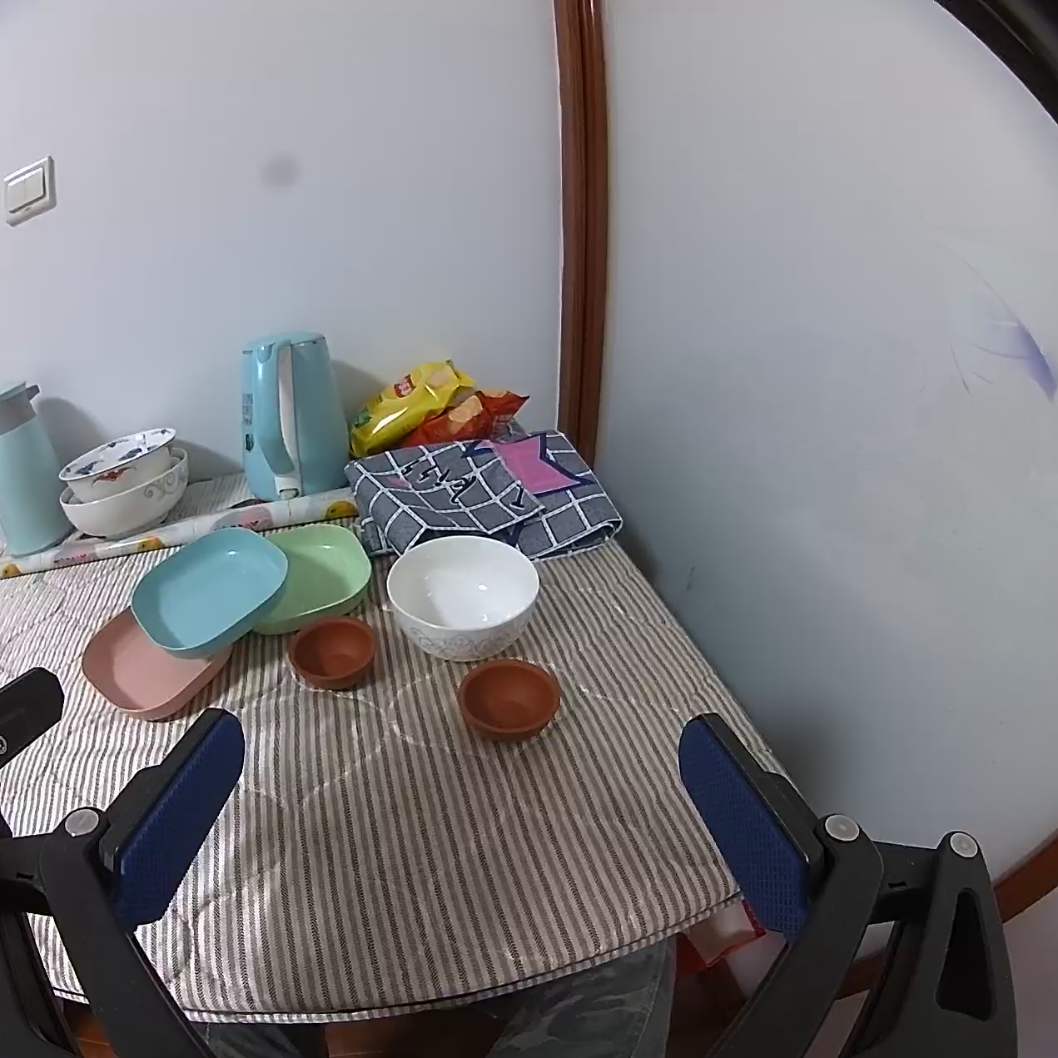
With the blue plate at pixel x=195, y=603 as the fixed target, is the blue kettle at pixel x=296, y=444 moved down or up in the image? down
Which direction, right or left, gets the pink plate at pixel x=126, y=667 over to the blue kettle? right
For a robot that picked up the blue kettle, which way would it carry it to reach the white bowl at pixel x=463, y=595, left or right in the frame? right
